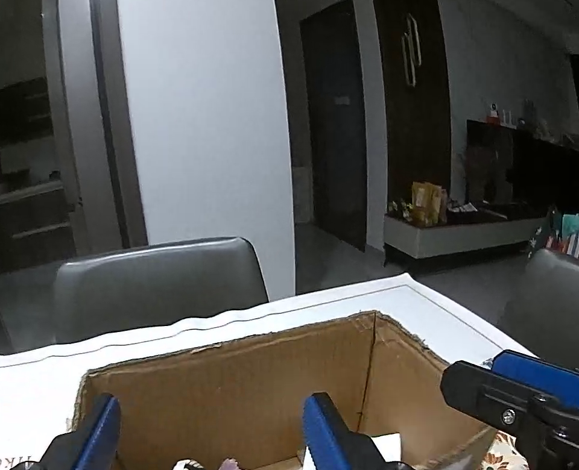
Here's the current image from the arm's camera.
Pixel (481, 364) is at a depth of 0.452 m.
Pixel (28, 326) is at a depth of 1.808 m.
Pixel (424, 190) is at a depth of 2.430 m.
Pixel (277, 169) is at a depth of 1.457 m.
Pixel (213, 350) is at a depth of 0.244 m.
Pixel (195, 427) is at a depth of 0.252 m.
